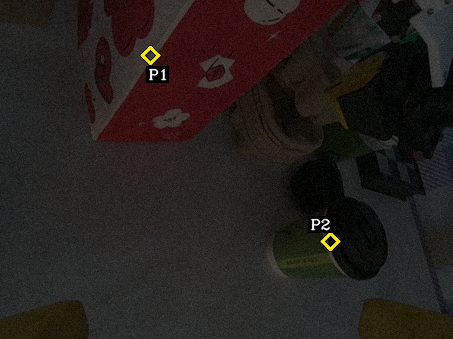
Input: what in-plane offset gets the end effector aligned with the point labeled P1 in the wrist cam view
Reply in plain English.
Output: The in-plane displacement between the gripper axis and the point labeled P1 amounts to 4.7 cm left and 6.3 cm up.
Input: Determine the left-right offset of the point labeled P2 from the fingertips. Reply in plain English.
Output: The left/right gap between the gripper fingers and the point labeled P2 measures 11.0 cm right.
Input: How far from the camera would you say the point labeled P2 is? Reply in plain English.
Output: The depth of the point labeled P2 is 31.6 cm.
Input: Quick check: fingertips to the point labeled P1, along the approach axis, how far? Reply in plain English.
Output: Along the gripper's pointing direction, the point labeled P1 lies ahead of the fingertips by 16.7 cm.
